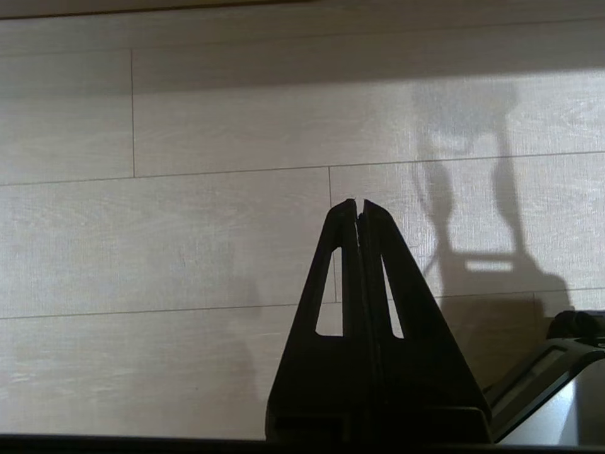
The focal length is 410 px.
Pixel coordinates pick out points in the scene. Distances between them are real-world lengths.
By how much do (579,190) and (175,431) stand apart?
67.5 centimetres

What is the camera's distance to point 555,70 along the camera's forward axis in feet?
1.895

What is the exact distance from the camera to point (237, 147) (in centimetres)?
60.8

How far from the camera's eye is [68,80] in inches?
24.79

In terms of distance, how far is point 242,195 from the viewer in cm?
60.4

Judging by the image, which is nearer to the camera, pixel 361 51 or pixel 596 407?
pixel 596 407

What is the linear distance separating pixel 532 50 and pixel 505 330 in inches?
16.00

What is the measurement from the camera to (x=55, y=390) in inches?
24.11

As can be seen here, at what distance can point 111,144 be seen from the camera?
0.621 meters

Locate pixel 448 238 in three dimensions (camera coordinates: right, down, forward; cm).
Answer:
(21.0, 1.6, 58.0)

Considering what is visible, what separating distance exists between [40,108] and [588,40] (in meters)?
0.815

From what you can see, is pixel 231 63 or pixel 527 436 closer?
pixel 527 436

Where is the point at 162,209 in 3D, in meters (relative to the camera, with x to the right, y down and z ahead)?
(-0.205, -0.026, 0.611)

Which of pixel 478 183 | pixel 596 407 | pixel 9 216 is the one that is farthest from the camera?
pixel 9 216

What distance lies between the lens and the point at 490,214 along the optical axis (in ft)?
1.894

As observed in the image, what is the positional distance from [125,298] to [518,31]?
2.278 ft

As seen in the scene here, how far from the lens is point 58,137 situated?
2.057 feet

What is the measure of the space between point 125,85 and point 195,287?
318mm

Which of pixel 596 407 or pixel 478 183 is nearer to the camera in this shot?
pixel 596 407

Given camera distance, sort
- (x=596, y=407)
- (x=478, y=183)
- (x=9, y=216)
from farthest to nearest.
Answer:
(x=9, y=216) → (x=478, y=183) → (x=596, y=407)

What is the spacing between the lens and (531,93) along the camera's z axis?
22.81 inches

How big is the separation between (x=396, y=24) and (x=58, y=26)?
50.7cm

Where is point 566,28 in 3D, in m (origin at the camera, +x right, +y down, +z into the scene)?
(0.383, -0.289, 0.578)
